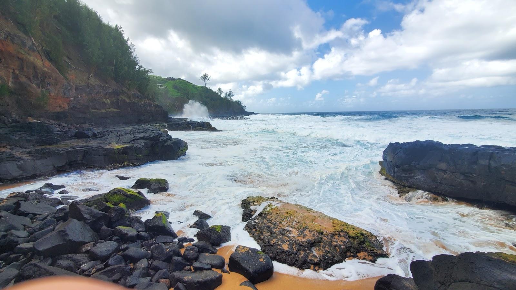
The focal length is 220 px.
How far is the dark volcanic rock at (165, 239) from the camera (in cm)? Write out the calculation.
Edges: (155, 238), (173, 239)
Actual size: about 33.0 cm
Apparent size = sqrt((173 - 155)^2 + (239 - 238)^2) = 18 px
Distance = focal length * actual size / apparent size = 220 * 33.0 / 18 = 403.3 cm
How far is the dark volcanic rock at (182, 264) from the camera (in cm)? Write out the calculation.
Edges: (169, 264), (191, 264)
Actual size: about 32.1 cm
Apparent size = 191 - 169 = 22 px
Distance = focal length * actual size / apparent size = 220 * 32.1 / 22 = 321.0 cm
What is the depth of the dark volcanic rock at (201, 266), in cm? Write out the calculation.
Edges: (191, 266), (210, 265)
Actual size: about 27.4 cm
Apparent size = sqrt((210 - 191)^2 + (266 - 265)^2) = 19 px
Distance = focal length * actual size / apparent size = 220 * 27.4 / 19 = 317.3 cm
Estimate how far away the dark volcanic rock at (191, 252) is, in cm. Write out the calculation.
Edges: (182, 254), (199, 254)
Actual size: about 25.7 cm
Apparent size = 199 - 182 = 17 px
Distance = focal length * actual size / apparent size = 220 * 25.7 / 17 = 332.6 cm
